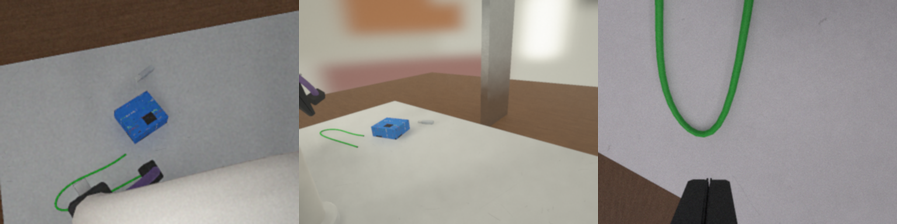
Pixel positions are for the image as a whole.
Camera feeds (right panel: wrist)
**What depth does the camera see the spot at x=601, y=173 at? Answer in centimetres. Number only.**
181.5

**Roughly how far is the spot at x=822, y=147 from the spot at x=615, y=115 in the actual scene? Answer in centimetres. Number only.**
16.7

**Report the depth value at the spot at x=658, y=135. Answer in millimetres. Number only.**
234

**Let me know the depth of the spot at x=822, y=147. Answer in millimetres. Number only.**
188

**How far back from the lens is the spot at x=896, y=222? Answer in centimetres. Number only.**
20.6

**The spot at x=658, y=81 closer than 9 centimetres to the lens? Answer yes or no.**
no

